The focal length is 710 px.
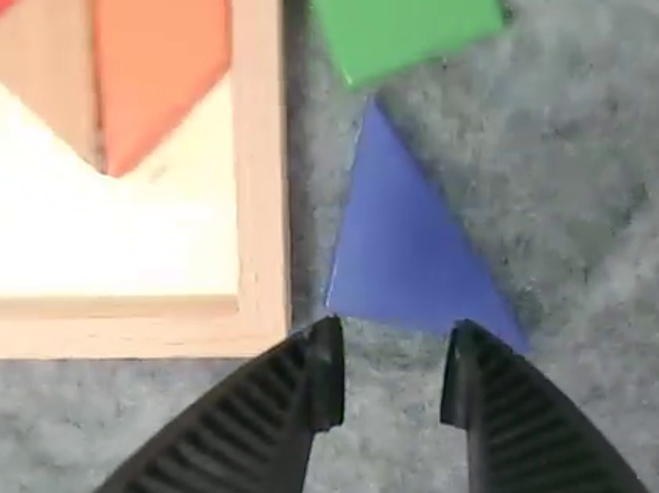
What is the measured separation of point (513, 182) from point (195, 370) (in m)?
0.085

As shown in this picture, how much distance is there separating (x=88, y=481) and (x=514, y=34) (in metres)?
0.145

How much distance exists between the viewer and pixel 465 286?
6.11 inches

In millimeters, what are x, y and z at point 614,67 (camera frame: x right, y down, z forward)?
(61, -38, 146)

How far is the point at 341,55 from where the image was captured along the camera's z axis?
14.2cm

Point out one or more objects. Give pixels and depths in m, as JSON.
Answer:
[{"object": "tray", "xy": [259, 90], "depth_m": 0.144}]

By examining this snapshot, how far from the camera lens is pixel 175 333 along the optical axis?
0.158m

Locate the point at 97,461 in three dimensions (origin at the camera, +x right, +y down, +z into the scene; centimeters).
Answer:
(-5.6, 5.2, 17.8)

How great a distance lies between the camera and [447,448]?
0.169 metres

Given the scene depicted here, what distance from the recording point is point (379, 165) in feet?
0.490

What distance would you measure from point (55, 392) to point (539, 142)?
0.126 metres

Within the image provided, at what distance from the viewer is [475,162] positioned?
0.502ft

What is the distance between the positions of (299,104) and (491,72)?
42mm

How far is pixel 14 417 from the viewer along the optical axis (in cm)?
17.6

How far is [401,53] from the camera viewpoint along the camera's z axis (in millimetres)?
141
